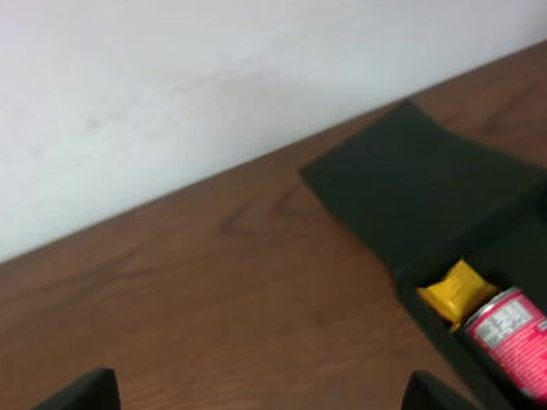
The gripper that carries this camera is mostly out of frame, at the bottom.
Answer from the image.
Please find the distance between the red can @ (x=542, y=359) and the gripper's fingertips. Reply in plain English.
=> The red can @ (x=542, y=359) sits 41.2 cm from the gripper's fingertips.
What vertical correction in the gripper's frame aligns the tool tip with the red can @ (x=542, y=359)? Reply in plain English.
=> The up/down offset of the red can @ (x=542, y=359) from the tool axis, in the tool frame, is 20.7 cm down.
